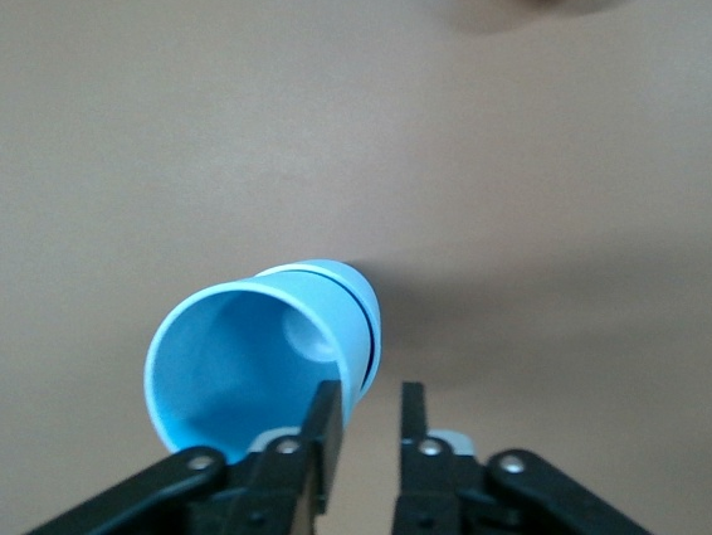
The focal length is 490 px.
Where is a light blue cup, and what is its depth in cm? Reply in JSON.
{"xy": [239, 359], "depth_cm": 24.8}
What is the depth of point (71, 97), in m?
0.334
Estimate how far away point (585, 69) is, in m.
0.331
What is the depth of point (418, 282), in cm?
34.0
